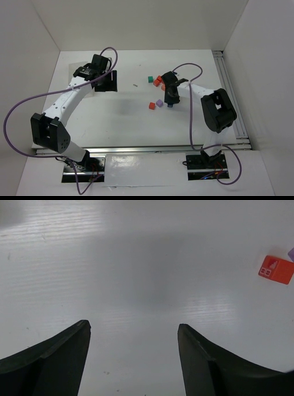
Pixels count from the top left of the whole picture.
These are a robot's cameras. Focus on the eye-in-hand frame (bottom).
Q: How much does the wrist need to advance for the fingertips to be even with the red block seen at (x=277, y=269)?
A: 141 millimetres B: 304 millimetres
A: A
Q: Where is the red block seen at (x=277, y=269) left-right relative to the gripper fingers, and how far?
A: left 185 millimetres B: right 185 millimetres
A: B
